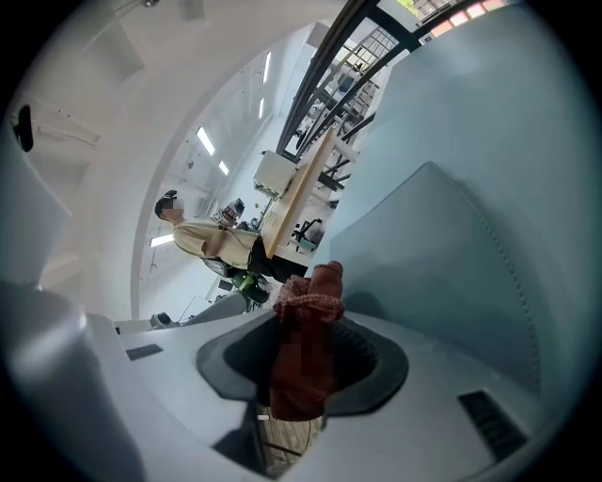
<question>Is the spot at (x=320, y=332) more remote from the camera than the spot at (x=365, y=232)? Answer yes or no.</question>
<answer>No.</answer>
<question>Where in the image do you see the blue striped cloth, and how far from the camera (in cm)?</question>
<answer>No blue striped cloth in this image.</answer>
<question>If I'm looking through this camera, how far away is the cloth? Give it in cm. Leave out the unit.</question>
<answer>8.3</answer>
<question>What's the z-distance of the spot at (x=352, y=184) from the camera? Give it in cm. Leave out the unit.</question>
<answer>23.1</answer>
